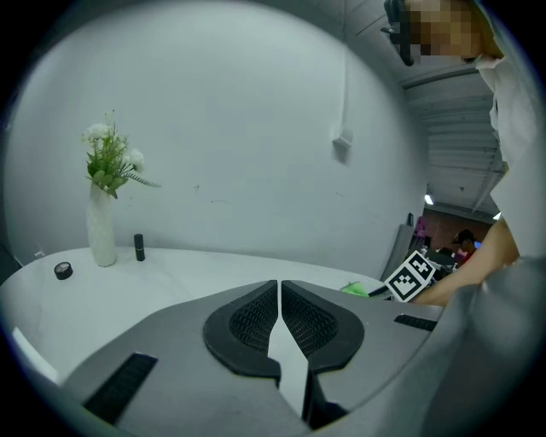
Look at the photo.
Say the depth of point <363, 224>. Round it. 27 inches or so.
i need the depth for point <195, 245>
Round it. The camera is 16 inches from point <195, 245>.
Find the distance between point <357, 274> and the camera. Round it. About 19 inches from the camera.
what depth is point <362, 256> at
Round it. About 30 inches from the camera.
